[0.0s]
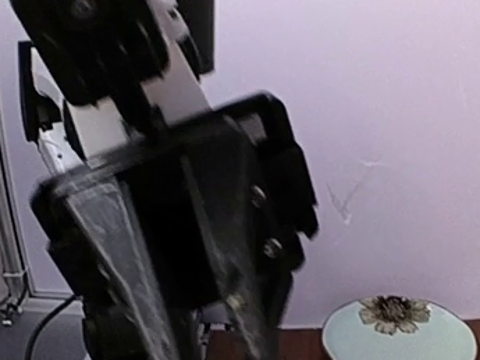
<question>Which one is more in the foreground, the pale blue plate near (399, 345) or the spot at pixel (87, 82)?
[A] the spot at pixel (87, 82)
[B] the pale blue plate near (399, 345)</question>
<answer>A</answer>
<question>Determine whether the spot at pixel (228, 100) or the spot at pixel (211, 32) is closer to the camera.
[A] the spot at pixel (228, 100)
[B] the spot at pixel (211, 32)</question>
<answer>B</answer>
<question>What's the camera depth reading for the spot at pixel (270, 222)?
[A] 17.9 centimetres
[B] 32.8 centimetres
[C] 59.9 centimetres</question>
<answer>A</answer>
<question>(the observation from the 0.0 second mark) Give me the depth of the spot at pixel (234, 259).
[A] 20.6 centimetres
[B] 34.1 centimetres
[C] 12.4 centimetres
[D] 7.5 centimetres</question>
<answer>C</answer>
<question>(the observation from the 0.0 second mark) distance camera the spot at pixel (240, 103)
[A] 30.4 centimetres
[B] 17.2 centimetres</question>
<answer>B</answer>
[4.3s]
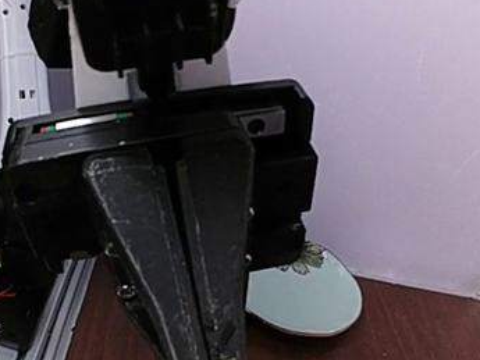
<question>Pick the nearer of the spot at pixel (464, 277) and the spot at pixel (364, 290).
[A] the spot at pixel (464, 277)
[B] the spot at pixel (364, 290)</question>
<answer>B</answer>
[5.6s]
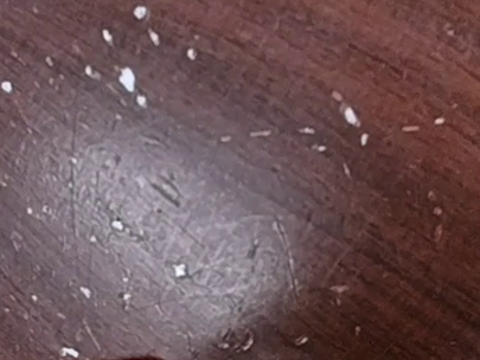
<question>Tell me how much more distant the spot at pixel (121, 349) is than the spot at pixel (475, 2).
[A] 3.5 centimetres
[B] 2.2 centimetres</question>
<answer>A</answer>
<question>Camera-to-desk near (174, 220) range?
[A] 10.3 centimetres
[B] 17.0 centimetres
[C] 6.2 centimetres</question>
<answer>A</answer>
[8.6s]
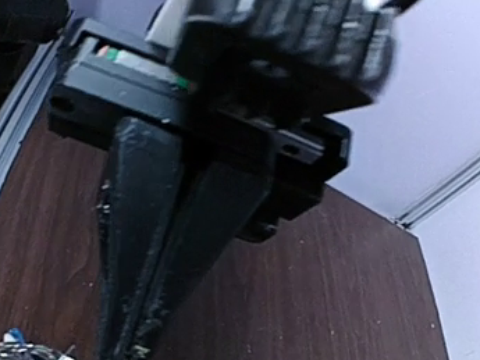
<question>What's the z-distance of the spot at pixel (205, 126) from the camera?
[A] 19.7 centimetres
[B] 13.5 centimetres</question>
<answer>B</answer>
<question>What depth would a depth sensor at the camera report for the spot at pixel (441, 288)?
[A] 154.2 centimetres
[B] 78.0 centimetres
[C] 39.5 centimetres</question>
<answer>B</answer>
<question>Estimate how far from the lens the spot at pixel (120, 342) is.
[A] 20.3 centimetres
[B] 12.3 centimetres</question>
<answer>B</answer>
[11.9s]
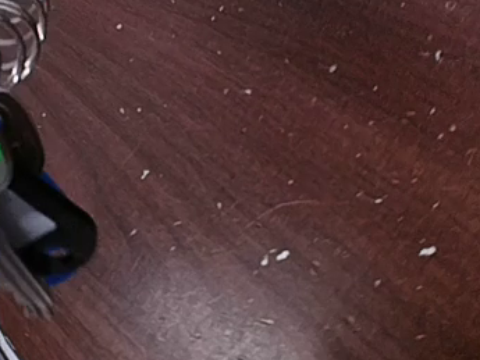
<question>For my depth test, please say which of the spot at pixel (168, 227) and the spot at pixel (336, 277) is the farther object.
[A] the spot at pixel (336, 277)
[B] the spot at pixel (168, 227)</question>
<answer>B</answer>
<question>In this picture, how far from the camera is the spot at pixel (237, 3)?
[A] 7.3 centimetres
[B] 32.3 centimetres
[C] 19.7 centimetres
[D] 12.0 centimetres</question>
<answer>C</answer>
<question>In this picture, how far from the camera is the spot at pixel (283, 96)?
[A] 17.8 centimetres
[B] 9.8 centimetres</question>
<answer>A</answer>
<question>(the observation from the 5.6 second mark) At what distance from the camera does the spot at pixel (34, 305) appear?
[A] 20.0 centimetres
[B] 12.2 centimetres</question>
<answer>B</answer>
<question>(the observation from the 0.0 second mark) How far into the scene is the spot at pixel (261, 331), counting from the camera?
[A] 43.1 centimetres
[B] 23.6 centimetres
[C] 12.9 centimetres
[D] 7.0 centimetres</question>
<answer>C</answer>
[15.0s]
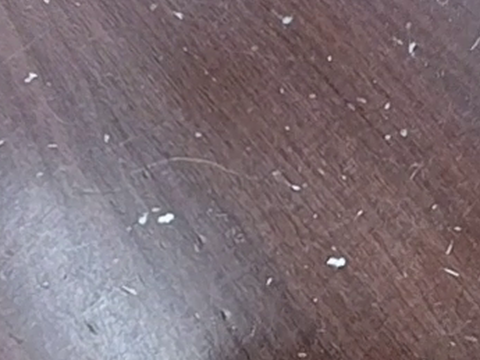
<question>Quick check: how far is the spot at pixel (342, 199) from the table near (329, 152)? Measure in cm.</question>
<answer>1.4 centimetres.</answer>
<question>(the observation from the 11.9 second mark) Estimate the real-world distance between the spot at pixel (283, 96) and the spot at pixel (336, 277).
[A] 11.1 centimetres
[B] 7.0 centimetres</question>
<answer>B</answer>
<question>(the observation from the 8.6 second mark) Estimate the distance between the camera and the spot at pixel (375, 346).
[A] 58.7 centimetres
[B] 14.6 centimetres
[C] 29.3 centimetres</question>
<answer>A</answer>
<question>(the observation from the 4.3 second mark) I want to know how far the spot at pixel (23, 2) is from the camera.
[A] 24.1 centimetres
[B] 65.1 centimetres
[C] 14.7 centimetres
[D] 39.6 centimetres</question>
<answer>D</answer>
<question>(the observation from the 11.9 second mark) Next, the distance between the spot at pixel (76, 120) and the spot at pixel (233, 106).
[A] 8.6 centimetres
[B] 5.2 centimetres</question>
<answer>A</answer>
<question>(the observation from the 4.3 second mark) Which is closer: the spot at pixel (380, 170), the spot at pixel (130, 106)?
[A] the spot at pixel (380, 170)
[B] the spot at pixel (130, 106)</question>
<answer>B</answer>
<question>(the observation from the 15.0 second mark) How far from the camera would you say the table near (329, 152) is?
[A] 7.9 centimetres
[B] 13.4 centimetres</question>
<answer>B</answer>
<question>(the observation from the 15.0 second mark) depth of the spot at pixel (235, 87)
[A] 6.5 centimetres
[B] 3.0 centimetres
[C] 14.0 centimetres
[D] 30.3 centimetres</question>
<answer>C</answer>
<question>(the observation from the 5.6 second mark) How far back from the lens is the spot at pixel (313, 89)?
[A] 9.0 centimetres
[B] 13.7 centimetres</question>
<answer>A</answer>
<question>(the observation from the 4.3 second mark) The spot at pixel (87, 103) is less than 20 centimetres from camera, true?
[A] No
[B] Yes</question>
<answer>B</answer>
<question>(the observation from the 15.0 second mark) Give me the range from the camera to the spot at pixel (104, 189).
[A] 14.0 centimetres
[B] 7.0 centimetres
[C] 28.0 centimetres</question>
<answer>A</answer>
